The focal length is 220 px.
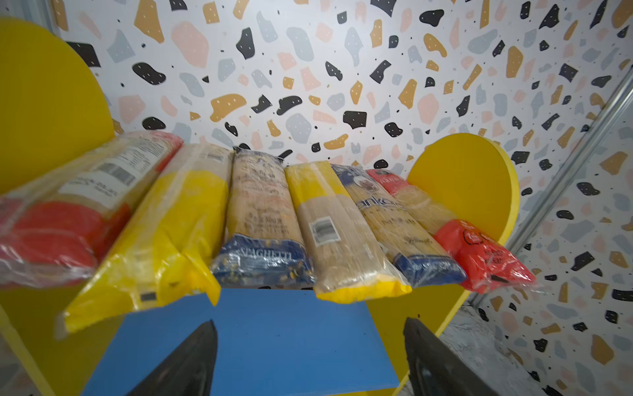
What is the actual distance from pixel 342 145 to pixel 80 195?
44.5 centimetres

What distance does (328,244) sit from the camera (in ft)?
0.65

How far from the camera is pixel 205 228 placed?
0.17 m

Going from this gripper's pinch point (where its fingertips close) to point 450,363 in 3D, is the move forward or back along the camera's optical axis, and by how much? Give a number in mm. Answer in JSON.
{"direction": "back", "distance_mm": 26}

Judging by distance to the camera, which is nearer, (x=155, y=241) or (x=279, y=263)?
(x=155, y=241)

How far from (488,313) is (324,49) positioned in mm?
996

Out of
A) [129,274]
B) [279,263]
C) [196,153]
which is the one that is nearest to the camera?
[129,274]

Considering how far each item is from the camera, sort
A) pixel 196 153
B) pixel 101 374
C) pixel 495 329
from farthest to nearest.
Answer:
pixel 495 329
pixel 101 374
pixel 196 153

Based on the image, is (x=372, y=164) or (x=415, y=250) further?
(x=372, y=164)

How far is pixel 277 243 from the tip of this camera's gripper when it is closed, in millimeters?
94

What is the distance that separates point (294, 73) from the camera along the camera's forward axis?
42.9cm

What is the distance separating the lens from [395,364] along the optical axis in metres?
0.42

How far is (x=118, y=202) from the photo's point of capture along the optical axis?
7.17 inches

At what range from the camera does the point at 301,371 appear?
1.261 ft

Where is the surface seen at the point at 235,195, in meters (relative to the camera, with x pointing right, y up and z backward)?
(-0.080, 0.011, -0.231)

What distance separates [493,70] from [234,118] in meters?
0.58

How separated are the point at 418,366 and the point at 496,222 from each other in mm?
260

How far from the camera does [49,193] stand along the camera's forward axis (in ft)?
0.51

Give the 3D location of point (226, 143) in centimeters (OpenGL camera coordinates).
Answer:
(-18.0, 12.5, -46.5)

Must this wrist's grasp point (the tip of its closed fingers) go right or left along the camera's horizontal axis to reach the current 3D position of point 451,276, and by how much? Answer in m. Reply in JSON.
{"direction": "right", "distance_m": 0.138}

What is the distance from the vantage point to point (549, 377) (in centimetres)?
64.4

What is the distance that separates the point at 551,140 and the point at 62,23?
3.499 ft

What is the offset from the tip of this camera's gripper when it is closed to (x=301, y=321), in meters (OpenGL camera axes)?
(-0.022, -0.170, -0.368)

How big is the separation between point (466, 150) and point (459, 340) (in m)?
0.63

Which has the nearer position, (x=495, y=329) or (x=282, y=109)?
(x=282, y=109)

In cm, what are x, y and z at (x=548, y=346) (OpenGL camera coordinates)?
(70.3, -38.3, -65.5)

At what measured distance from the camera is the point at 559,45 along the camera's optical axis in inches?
19.43
